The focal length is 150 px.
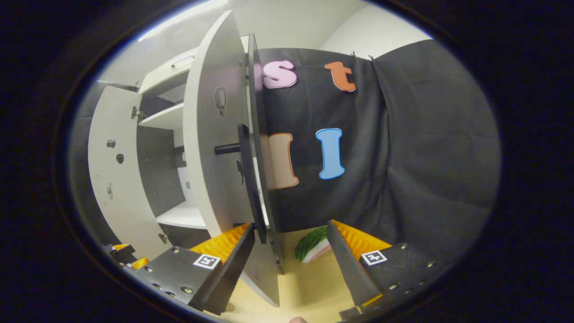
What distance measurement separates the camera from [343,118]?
2.319 ft

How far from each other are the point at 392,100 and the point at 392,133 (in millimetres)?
251

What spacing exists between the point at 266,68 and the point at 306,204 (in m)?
0.915

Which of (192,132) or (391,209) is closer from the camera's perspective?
(192,132)

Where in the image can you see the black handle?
(244,157)

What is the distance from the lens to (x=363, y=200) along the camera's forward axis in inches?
30.08

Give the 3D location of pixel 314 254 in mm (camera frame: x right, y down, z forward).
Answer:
(113, 429, 492)

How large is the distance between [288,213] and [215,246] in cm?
72.0

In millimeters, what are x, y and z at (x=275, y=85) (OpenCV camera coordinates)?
(-64, -493, 666)

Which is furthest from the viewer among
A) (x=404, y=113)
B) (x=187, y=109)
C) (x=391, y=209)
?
(x=391, y=209)

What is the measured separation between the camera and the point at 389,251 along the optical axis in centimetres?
6.0

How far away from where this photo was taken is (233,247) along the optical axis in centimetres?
9.0

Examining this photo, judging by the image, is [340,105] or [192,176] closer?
[192,176]

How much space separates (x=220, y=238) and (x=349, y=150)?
768mm

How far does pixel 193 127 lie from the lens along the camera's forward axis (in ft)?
0.301

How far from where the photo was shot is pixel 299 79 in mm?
667

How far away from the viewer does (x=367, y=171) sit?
731 millimetres

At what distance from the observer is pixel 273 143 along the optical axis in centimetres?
70.9

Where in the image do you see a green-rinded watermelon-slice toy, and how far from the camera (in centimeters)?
[311,244], 50.9 centimeters
